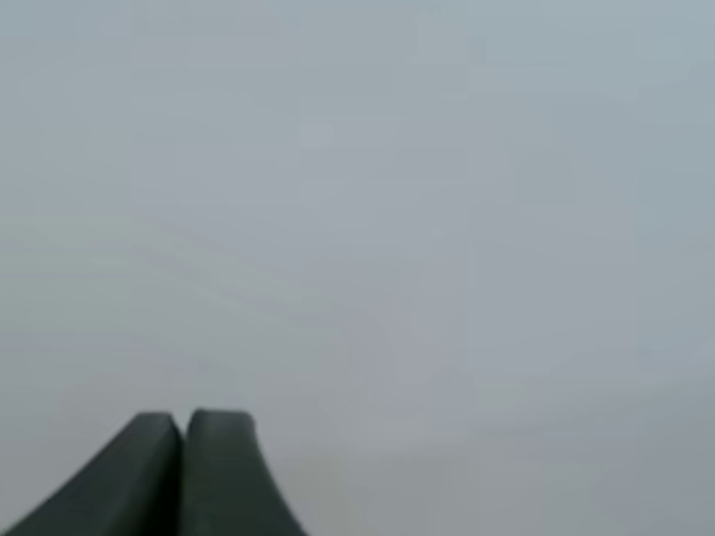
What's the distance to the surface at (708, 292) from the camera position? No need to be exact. ~13 inches
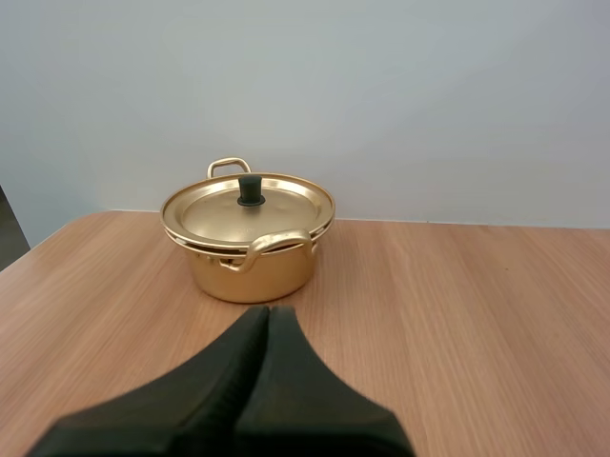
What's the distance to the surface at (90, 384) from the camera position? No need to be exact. ~11 inches
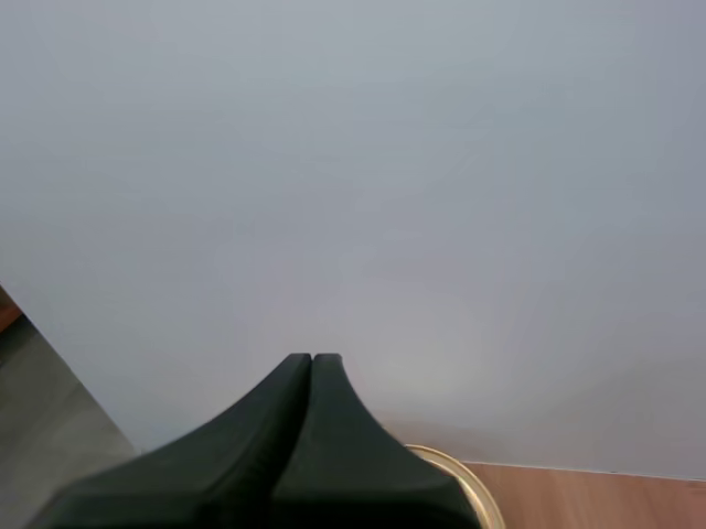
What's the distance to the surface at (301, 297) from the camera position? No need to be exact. ~15 inches
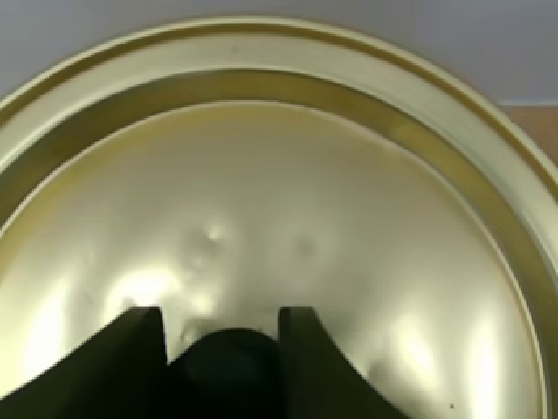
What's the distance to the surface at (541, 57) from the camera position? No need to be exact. ~9 inches
